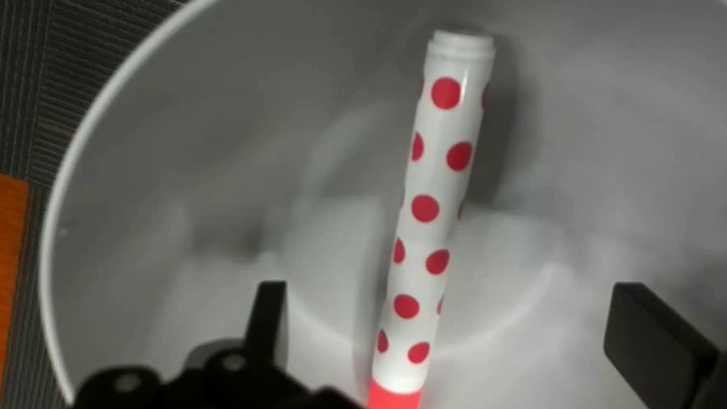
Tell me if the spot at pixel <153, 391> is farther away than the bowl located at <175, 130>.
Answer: No
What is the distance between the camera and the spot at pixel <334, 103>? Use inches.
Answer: Maybe 6.5 in.
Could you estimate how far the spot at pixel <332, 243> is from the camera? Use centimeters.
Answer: Depth: 18.6 cm.
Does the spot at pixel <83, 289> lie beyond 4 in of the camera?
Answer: Yes
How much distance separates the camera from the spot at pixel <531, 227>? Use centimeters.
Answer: Depth: 18.2 cm.
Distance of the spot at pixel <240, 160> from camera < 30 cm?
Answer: Yes
